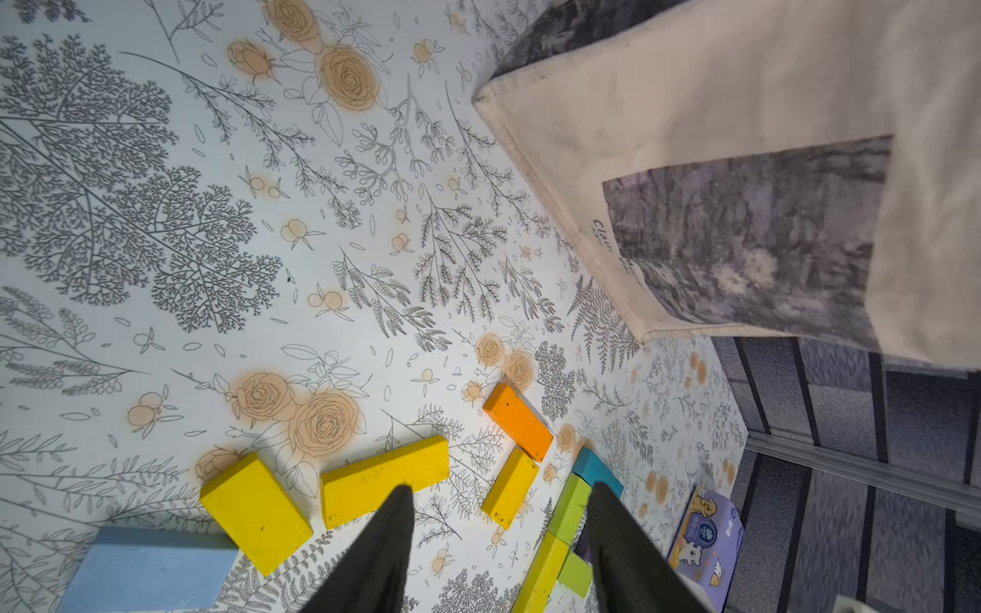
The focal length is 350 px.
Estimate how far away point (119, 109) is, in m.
0.170
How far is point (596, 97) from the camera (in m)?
0.246
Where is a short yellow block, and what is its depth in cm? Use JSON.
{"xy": [550, 558], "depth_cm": 35.2}
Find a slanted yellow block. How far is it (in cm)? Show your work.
Position in the image: (247, 501)
Edges: (224, 471), (288, 557)
Apparent size = √((288 − 224)² + (557 − 471)²) = 107 px
Actual size ≈ 6.2 cm
Depth = focal length × actual size / apparent size = 350 × 6.2 / 107 = 20.3 cm
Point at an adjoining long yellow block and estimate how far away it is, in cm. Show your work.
Position in the image: (355, 486)
Edges: (322, 502), (449, 460)
Apparent size = √((449 − 322)² + (502 − 460)²) = 134 px
Actual size ≈ 9.0 cm
Depth = focal length × actual size / apparent size = 350 × 9.0 / 134 = 23.5 cm
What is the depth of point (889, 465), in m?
0.650
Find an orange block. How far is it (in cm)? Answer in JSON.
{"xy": [506, 407], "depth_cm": 31.2}
